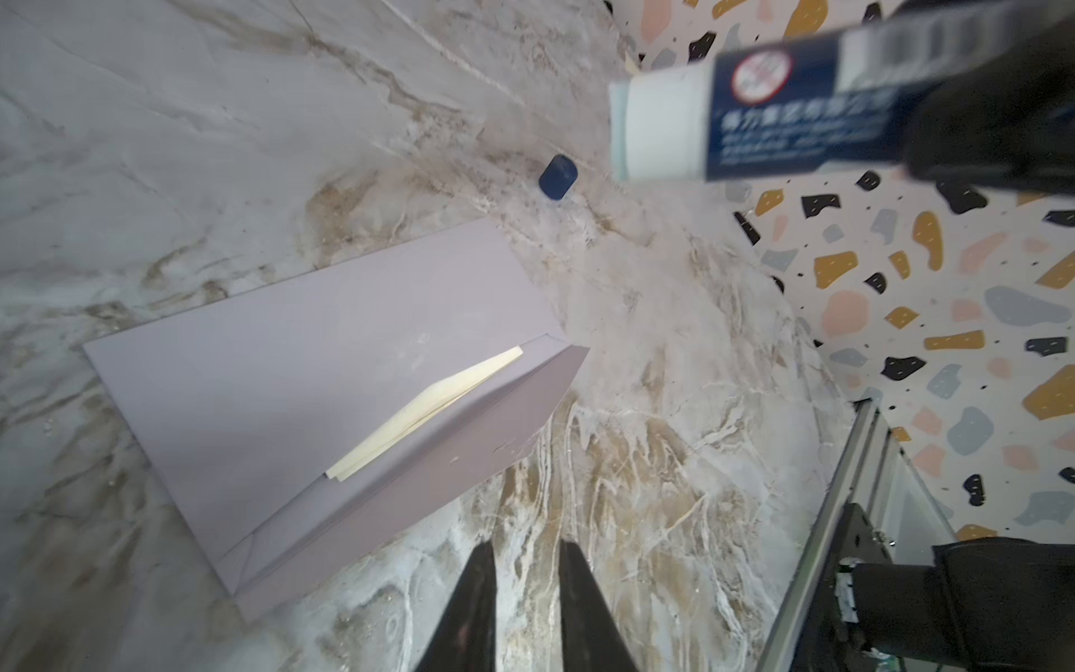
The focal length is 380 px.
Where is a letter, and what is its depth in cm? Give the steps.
Location: (430, 407)
Endpoints: (327, 475), (501, 353)
Span in the image = sqrt((501 - 327)**2 + (475 - 353)**2) = 213 px
Physical span ~ 11.4 cm
Distance from the camera = focal length * physical span / span in the image = 380 * 11.4 / 213 = 20.3 cm
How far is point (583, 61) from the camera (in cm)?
45.2
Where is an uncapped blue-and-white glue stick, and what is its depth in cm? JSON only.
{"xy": [756, 116], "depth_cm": 7.7}
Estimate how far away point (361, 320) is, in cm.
20.7
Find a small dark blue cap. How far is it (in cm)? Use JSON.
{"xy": [557, 177], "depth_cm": 31.4}
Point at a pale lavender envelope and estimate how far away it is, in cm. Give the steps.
Location: (279, 373)
Endpoints: (293, 278), (432, 512)
Span in the image = sqrt((432 - 293)**2 + (512 - 278)**2) = 272 px
Physical span ~ 13.4 cm
Distance from the camera = focal length * physical span / span in the image = 380 * 13.4 / 272 = 18.7 cm
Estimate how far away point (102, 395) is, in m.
0.146
